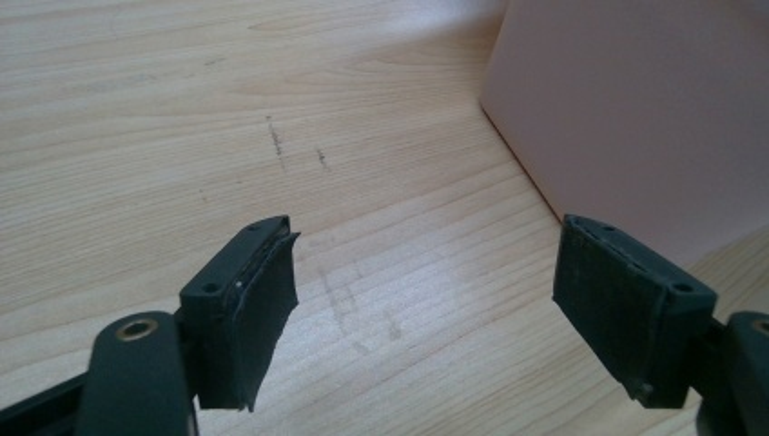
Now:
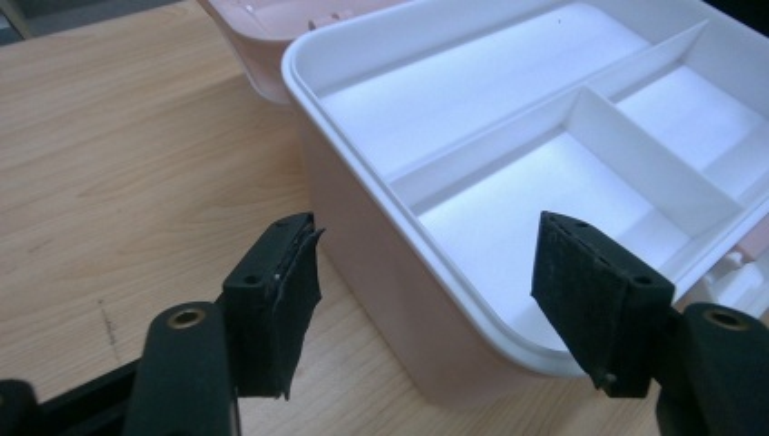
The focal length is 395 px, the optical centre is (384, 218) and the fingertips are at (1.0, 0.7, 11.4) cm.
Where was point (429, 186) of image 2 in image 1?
out of view
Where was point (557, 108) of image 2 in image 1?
out of view
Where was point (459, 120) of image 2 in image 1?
out of view
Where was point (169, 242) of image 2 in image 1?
[333, 81]
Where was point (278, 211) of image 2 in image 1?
[437, 77]
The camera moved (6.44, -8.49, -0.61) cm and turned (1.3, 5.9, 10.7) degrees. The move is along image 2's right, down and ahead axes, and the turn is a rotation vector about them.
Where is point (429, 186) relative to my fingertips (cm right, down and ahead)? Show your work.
Same point in image 1: out of view, so can't triangulate
Estimated depth ≈ 16.2 cm
Right of the camera = (x - centre x) · depth / focal length = (429 - 384) · 16.2 / 395 = 1.8 cm
Down from the camera = (y - centre y) · depth / focal length = (186 - 218) · 16.2 / 395 = -1.3 cm
From the fingertips = (right, down, depth) - fingertips = (1.8, -1.3, 16.2) - (1.0, 0.7, 11.4) = (0.8, -2.0, 4.8) cm
Between the fingers? no
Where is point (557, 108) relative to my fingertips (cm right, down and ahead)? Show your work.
Same point in image 1: out of view, so can't triangulate
Estimated depth ≈ 17.9 cm
Right of the camera = (x - centre x) · depth / focal length = (557 - 384) · 17.9 / 395 = 7.8 cm
Down from the camera = (y - centre y) · depth / focal length = (108 - 218) · 17.9 / 395 = -5.0 cm
From the fingertips = (right, down, depth) - fingertips = (7.8, -5.0, 17.9) - (1.0, 0.7, 11.4) = (6.8, -5.7, 6.5) cm
Between the fingers? no
